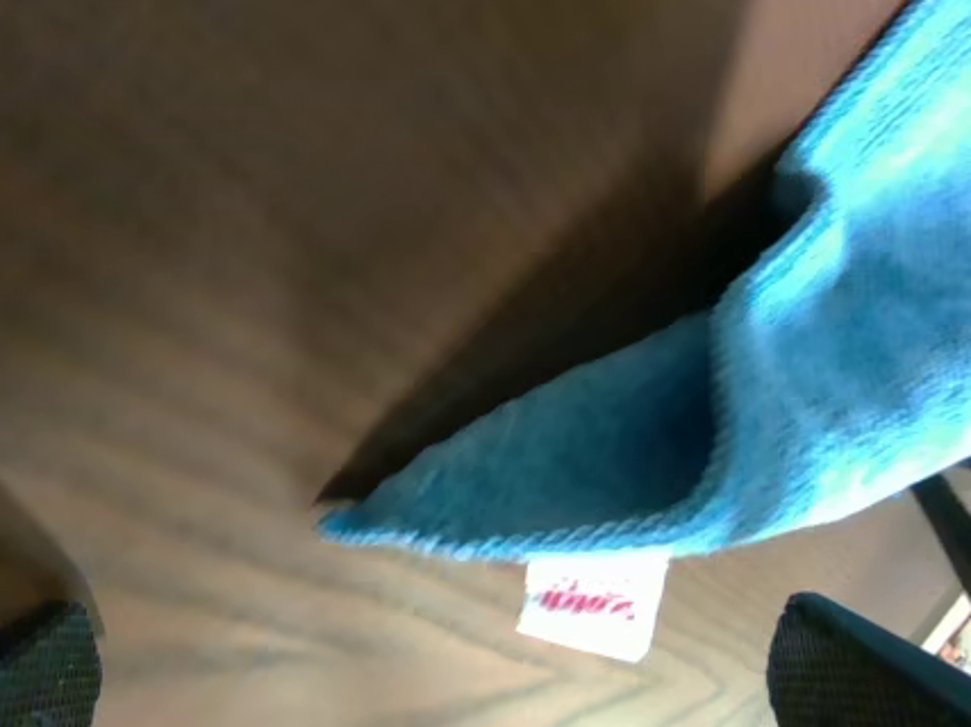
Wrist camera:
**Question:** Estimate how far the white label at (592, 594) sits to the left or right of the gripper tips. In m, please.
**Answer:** 0.029 meters right

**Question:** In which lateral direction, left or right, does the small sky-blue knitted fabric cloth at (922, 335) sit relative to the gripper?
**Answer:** Right

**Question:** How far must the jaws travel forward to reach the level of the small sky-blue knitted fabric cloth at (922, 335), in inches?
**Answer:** Around 2.6 inches

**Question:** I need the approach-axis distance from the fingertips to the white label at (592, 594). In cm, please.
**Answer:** Around 2.2 centimeters

